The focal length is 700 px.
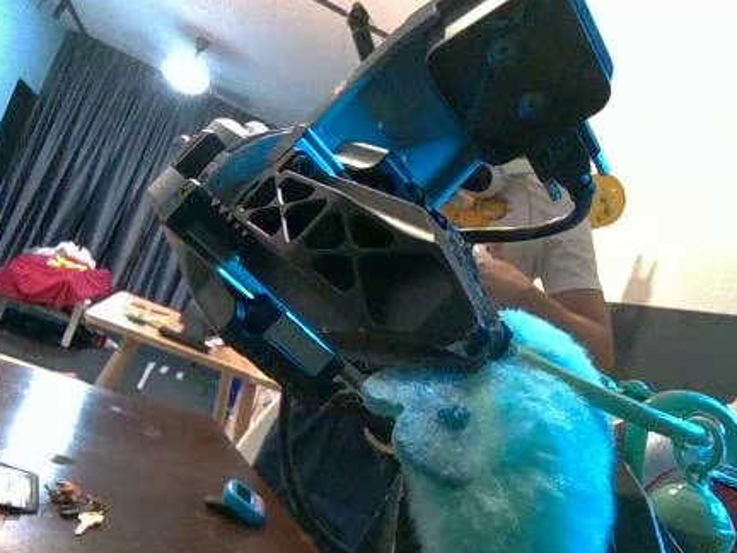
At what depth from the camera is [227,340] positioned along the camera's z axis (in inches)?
5.69

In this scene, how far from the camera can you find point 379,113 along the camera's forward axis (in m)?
0.19

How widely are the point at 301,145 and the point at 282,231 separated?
5.4 centimetres

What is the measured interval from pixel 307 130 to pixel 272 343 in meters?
0.06

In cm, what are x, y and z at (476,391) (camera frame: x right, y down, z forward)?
(1.2, 1.3, 7.6)

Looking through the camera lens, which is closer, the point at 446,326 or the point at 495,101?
the point at 446,326

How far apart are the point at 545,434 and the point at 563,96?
0.424 ft

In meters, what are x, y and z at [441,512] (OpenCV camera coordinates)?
(0.007, 0.024, 0.070)

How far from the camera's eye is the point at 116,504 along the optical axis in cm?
68.4

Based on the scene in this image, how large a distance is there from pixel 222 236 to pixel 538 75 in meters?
0.09

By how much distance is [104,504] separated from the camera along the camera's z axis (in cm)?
67.1

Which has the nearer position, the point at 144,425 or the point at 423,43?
the point at 423,43

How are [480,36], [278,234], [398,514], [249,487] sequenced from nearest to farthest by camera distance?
[398,514] → [278,234] → [480,36] → [249,487]

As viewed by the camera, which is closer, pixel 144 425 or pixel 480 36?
pixel 480 36

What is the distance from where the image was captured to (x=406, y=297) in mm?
91

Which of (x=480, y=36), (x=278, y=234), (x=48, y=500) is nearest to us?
(x=278, y=234)

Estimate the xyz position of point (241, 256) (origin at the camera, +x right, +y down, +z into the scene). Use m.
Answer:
(-0.024, -0.004, 0.132)

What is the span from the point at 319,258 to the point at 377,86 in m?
0.09

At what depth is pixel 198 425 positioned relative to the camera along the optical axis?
1063 millimetres

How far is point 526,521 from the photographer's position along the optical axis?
0.07 metres

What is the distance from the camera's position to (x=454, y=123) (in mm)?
189

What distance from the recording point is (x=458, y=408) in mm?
76

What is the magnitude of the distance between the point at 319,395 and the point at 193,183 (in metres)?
0.05
